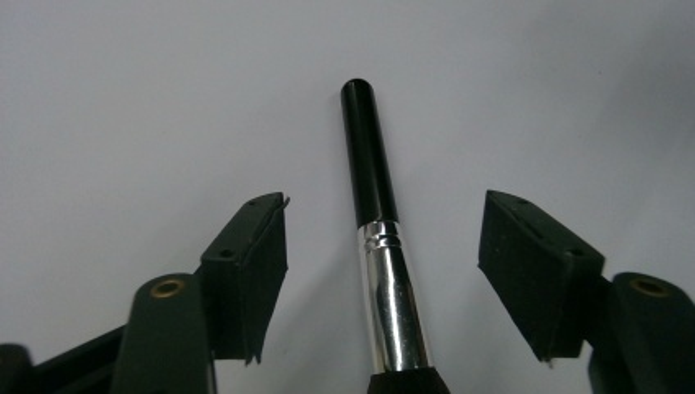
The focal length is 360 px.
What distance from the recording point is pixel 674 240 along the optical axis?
14.1 cm

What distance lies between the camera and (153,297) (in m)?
0.062

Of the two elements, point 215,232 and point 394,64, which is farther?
point 394,64

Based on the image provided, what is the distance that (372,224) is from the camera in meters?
0.135

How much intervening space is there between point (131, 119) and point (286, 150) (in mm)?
86

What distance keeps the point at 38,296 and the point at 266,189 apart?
0.324 feet

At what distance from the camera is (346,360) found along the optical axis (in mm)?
125

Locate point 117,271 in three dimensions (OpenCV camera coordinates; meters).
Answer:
(-0.094, 0.031, 0.144)

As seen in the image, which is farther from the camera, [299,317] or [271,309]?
[299,317]

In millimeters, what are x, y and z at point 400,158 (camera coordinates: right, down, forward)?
(25, -18, 166)

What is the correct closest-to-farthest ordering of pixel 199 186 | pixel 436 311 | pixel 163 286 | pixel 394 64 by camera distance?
pixel 163 286, pixel 436 311, pixel 199 186, pixel 394 64

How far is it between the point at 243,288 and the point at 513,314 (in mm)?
63

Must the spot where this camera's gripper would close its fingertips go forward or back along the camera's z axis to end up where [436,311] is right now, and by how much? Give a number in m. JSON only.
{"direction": "forward", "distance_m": 0.020}

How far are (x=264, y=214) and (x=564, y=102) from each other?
0.552 feet

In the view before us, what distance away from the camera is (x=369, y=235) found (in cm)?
13.3

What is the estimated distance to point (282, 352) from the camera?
0.417 ft

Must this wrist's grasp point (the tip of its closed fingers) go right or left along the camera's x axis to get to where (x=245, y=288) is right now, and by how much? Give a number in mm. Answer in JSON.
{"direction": "left", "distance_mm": 30}

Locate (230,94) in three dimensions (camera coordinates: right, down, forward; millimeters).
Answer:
(-62, -55, 190)

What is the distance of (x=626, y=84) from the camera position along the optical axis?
0.182 m

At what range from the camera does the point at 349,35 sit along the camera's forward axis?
20.9 cm

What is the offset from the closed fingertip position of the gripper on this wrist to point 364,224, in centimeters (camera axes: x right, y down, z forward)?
(-0.4, 0.4, 2.4)

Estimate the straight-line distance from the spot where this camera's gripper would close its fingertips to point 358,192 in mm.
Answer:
33

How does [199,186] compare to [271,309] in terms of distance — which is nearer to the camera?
[271,309]

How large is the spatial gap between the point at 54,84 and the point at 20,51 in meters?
0.043

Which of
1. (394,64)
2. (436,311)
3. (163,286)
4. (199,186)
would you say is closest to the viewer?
(163,286)

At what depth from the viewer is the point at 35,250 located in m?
0.150
